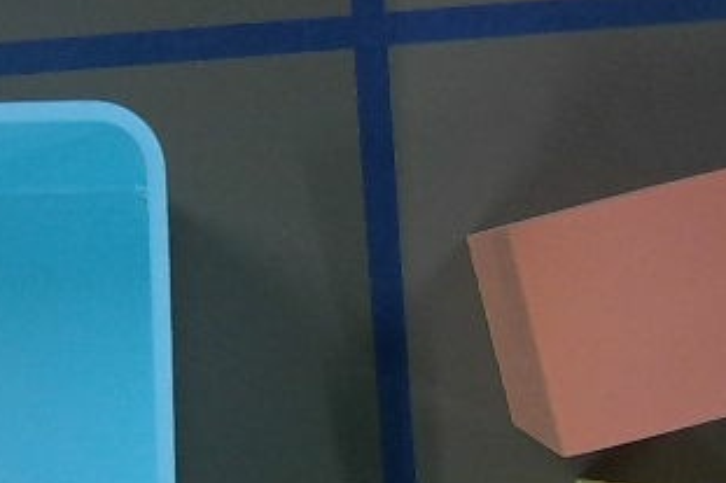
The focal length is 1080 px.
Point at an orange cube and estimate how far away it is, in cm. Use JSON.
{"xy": [631, 304], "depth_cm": 27.2}
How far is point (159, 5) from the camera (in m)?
0.33
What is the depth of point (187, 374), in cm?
33.4
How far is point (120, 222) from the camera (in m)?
0.33
